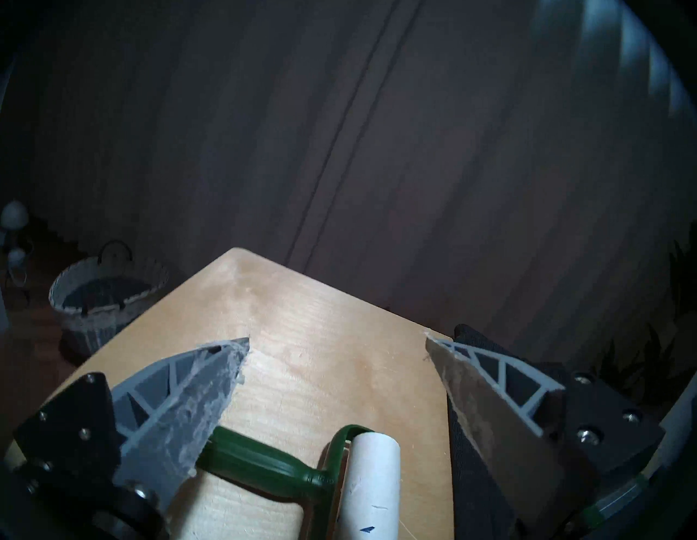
1. Roughly how far is the surface at (246, 226) from the surface at (441, 278) in the actual scene?
86.7 centimetres.
2. The surface at (473, 505) nearer to the lens than the surface at (246, 226)? Yes or no?
Yes.
3. How far apart, point to point, are the surface at (352, 463) and the surface at (459, 283)?
108.4 centimetres.
4. Judging from the image, how far is the surface at (473, 505) from the surface at (246, 469)?
21.4 centimetres.
5. Need depth of the surface at (593, 199) from the camera.
92.2 centimetres.
